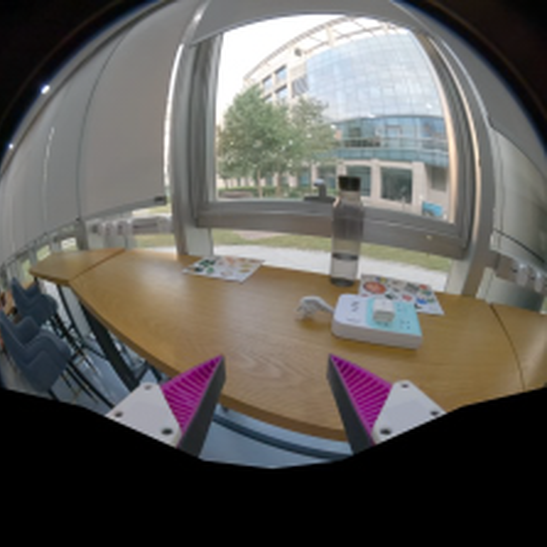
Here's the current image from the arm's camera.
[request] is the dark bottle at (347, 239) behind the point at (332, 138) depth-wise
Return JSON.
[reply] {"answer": false}
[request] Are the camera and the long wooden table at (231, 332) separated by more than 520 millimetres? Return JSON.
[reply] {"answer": false}
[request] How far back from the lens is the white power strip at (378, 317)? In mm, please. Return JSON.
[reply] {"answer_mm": 306}
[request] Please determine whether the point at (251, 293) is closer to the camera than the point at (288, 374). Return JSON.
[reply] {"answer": false}
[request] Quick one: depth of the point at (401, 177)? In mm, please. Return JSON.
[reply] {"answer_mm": 478}
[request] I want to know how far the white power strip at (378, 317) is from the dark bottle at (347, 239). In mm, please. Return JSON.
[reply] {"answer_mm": 198}
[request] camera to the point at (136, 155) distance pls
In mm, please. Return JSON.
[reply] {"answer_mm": 676}
